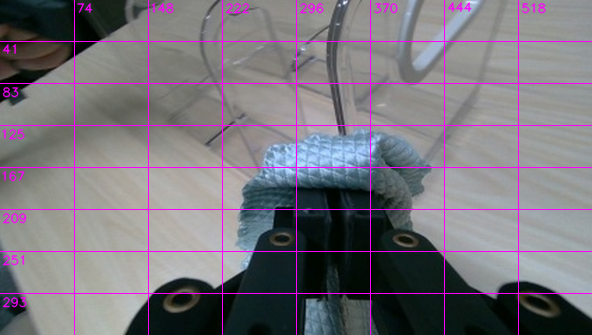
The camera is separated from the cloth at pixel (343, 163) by 8.5 cm.
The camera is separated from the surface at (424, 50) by 27.7 cm.
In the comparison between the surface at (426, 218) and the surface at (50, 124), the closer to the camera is the surface at (426, 218).
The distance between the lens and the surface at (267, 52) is 34.2 cm.
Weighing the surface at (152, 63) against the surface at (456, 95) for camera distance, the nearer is the surface at (456, 95).
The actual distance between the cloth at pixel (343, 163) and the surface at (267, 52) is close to 29.2 cm.
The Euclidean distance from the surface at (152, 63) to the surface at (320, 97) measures 25.2 cm.
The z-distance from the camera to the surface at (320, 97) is 27.2 cm.
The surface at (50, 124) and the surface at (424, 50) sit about 42.0 cm from each other.
